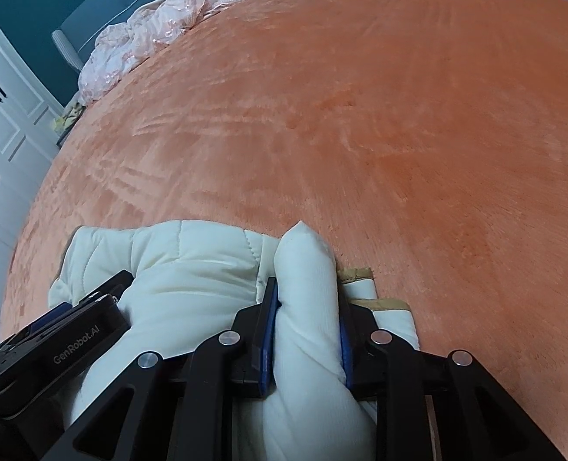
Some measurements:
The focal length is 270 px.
Is pixel column 252, row 158 further away from the camera than pixel column 256, row 354? yes
Pixel column 256, row 354 and pixel column 384, row 61: distance? A rough figure will do. 25 cm
What is the distance between pixel column 439, row 220 and pixel column 252, row 158, measured point to point? A rough figure will do. 14 cm
What is the Euclidean distance between pixel column 96, row 157 and pixel column 341, row 278? A rough figure will do. 52 cm
Is the distance from the camera to pixel column 96, row 157 greater than the distance to pixel column 481, row 25? yes
Which of pixel column 384, row 61 and pixel column 341, row 278 is the camera farther from? pixel column 384, row 61
